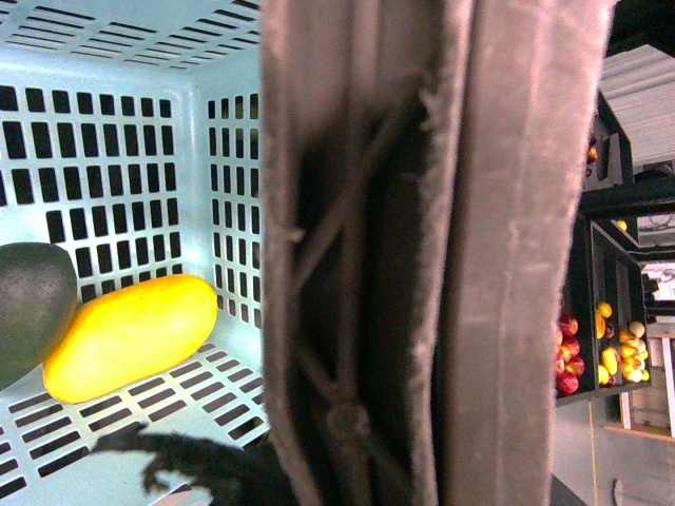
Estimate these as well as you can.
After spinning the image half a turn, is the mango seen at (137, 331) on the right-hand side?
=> yes
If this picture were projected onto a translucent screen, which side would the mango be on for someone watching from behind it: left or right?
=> right
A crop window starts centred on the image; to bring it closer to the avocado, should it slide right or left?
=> left
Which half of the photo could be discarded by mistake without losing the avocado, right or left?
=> right
